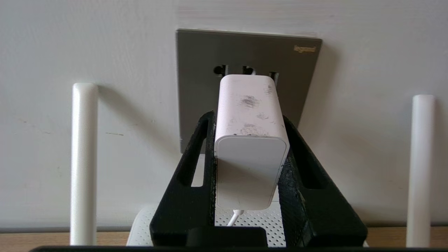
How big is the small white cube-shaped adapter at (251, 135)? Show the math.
Real size ~ 7.2 cm
Edge pixels: (249, 209), (254, 75)
Apparent size = sqrt((254 - 249)**2 + (209 - 75)**2) = 134 px
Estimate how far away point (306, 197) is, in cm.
7.6
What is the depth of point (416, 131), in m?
0.17
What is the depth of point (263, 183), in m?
0.11
